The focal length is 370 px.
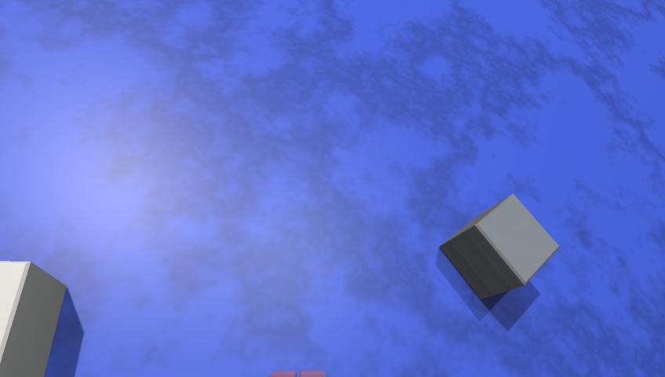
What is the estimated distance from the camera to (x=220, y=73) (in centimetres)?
23.2

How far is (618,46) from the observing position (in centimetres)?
40.0

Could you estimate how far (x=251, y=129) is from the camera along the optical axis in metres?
0.220

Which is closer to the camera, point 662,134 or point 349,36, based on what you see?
point 349,36

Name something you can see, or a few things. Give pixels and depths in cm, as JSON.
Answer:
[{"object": "cube", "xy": [500, 248], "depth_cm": 18.6}]

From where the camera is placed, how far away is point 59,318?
153 mm

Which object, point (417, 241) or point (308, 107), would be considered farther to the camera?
point (308, 107)

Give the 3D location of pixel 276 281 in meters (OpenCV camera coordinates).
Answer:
(-0.027, 0.046, 0.185)

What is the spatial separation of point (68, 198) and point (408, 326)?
0.177m

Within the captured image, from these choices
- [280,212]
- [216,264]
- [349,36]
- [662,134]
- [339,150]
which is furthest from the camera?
[662,134]

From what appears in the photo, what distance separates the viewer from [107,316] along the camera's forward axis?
158mm

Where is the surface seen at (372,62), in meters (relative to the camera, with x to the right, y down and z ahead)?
(0.030, -0.094, 0.277)

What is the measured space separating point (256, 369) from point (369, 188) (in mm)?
115

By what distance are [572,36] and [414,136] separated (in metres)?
0.257

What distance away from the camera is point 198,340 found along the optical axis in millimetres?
163

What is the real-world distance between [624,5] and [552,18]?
15.1 centimetres

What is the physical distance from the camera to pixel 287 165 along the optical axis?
21.6cm

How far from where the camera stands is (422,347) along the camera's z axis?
0.624 feet
